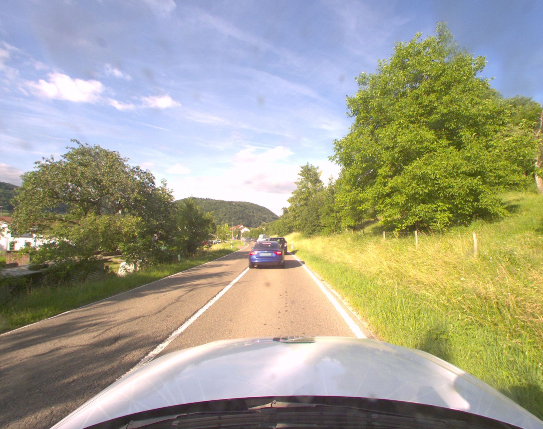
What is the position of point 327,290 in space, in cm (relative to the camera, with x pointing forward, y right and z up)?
(740, 166, -218)

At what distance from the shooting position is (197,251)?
22.4 m

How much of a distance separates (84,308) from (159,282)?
361 centimetres

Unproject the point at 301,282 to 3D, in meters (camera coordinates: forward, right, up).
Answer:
(8.77, 1.04, -2.31)

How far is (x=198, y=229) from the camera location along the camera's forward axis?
23.2m

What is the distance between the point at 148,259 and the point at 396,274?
508 inches

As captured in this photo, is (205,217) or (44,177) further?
(205,217)

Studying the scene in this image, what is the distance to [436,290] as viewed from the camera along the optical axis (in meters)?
5.29

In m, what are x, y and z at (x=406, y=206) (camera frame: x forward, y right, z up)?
(13.20, 7.03, 0.41)

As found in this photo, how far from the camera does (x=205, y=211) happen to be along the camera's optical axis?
79.5ft

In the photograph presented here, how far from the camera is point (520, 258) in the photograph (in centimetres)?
605

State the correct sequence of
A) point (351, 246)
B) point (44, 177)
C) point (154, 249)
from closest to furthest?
point (44, 177) → point (154, 249) → point (351, 246)

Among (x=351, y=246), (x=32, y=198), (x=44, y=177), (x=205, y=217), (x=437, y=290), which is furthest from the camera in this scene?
(x=205, y=217)

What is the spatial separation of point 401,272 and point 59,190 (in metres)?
15.1

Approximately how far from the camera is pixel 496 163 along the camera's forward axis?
12.4m

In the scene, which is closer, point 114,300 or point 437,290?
point 437,290

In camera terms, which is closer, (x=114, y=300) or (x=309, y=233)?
(x=114, y=300)

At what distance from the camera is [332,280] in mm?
8460

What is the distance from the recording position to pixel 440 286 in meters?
5.14

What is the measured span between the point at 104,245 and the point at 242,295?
7043mm

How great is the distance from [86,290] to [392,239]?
13.6 metres

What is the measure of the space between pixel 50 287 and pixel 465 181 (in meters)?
16.5

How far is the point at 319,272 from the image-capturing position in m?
11.0
